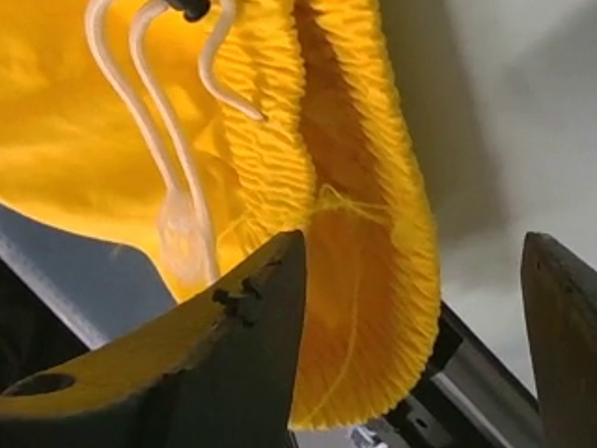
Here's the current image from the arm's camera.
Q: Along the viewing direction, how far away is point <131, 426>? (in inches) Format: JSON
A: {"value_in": 2.6}
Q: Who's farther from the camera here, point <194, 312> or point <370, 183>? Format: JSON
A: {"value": "point <370, 183>"}
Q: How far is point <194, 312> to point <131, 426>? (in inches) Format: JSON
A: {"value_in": 1.5}
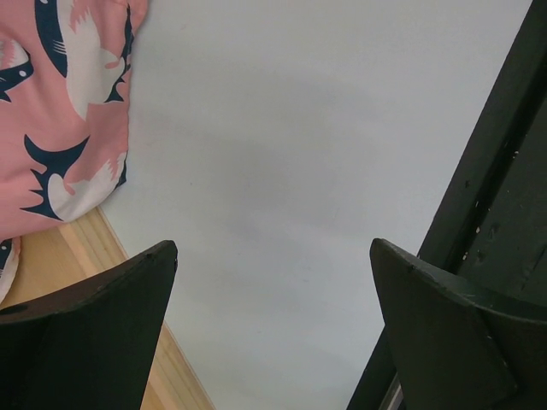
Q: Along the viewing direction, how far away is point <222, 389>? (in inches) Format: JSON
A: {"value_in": 16.3}
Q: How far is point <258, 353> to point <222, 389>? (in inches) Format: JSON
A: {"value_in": 2.9}
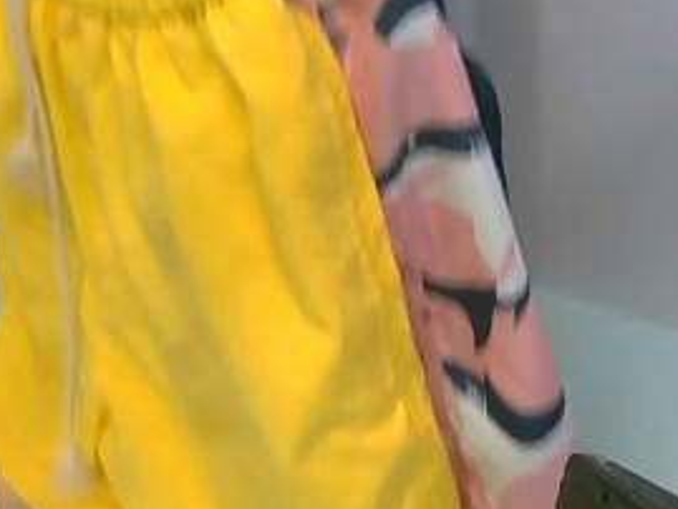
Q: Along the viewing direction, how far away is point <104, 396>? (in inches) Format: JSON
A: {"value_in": 21.9}
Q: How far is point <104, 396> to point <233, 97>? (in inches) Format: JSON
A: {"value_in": 9.9}
